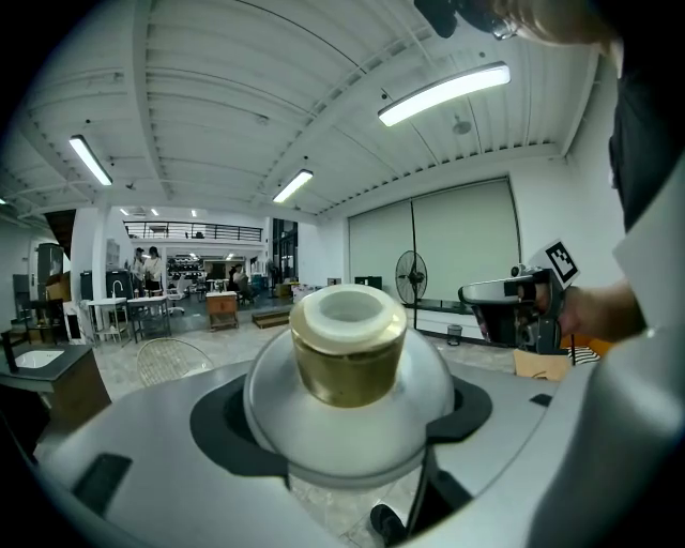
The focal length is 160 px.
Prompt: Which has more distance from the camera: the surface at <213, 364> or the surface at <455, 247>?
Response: the surface at <455, 247>

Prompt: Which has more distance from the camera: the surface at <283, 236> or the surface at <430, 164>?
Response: the surface at <283, 236>

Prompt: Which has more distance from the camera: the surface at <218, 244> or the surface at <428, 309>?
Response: the surface at <218, 244>

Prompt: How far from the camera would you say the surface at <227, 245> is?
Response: 5.91 m

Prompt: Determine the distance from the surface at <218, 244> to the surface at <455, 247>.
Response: 7.93 m

